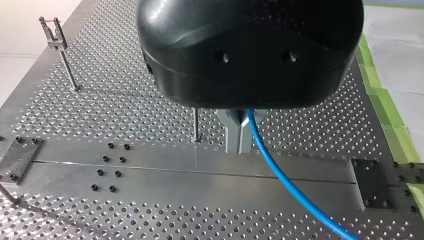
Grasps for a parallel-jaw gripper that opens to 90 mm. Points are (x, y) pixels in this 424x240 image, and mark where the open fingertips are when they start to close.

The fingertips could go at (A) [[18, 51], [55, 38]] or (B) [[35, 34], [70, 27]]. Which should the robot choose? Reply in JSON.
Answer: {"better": "B", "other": "misses"}

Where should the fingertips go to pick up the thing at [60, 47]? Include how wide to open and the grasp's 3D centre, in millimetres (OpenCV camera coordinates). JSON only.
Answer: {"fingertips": [[45, 42], [62, 24]], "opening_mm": 63, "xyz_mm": [-304, -177, 577]}

